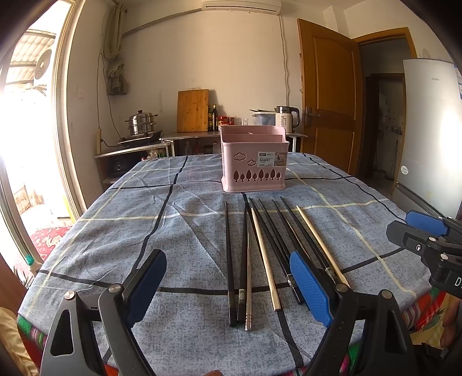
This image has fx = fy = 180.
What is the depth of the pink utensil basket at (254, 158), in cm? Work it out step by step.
Physical size: about 14.5 cm
Edge pixels: (221, 159), (287, 158)
Size in the image = sqrt((287 - 221)^2 + (159 - 158)^2) = 66 px
Distance = focal length * physical size / size in the image = 180 * 14.5 / 66 = 39.5 cm
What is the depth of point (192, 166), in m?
0.57
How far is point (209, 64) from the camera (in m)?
1.38
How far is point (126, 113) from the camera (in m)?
1.49
